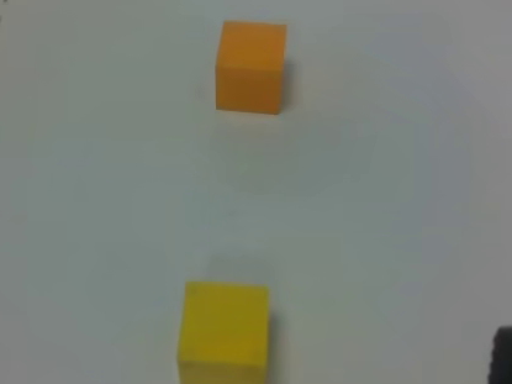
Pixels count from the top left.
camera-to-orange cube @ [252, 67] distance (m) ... 0.370
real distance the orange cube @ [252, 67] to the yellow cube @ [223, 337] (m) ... 0.144
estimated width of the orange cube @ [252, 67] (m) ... 0.033
